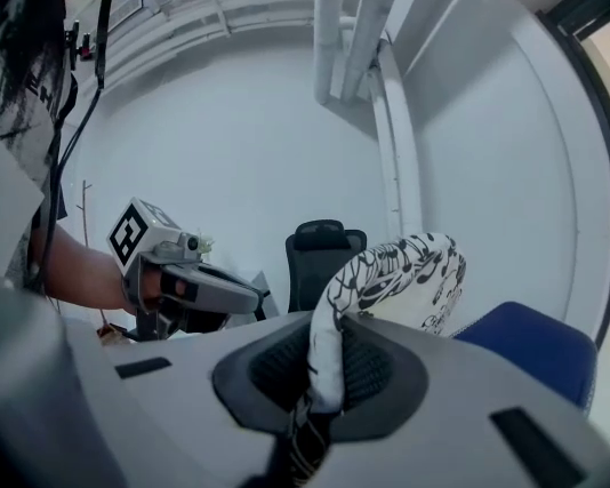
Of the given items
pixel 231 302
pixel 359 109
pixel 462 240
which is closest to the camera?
pixel 231 302

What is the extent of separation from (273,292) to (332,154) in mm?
1059

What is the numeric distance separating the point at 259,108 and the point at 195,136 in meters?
0.55

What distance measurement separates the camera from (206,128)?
1.10 metres

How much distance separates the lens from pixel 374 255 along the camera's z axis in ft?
0.33

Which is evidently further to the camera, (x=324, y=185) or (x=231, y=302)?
(x=324, y=185)

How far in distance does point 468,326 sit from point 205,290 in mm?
615

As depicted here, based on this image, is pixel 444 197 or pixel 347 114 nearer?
pixel 444 197

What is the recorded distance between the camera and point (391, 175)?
0.74 metres

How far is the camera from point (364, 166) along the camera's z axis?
3.591 ft

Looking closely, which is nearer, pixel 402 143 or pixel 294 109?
pixel 402 143

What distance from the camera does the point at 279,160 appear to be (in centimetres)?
111.5

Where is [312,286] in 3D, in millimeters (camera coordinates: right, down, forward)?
(43, 258, 1041)

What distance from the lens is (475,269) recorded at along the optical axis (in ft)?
1.60

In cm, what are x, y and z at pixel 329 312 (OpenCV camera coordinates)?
(1.3, 3.7, 8.9)

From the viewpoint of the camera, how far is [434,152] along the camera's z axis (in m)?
0.63

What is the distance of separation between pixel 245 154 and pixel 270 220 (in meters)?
0.51

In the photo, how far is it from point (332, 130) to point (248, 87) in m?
0.78

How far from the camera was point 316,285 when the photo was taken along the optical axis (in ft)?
3.39

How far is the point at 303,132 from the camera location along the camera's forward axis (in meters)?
1.08

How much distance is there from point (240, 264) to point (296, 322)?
4.011 feet

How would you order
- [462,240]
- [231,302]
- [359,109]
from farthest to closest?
1. [359,109]
2. [462,240]
3. [231,302]

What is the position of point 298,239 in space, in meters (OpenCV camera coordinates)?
(-0.038, -0.027, 1.035)
